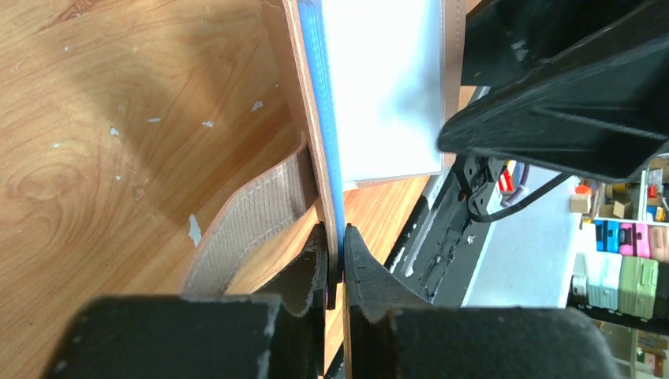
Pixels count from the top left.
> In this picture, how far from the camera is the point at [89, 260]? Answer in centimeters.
Roughly 11.4 cm
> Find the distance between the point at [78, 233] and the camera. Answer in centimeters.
Roughly 11.2 cm
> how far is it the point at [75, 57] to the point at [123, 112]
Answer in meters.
Roughly 0.021 m
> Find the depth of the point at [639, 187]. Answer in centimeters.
Roughly 389.3 cm
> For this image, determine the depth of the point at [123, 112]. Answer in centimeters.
Roughly 12.0 cm
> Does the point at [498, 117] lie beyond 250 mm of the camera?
No
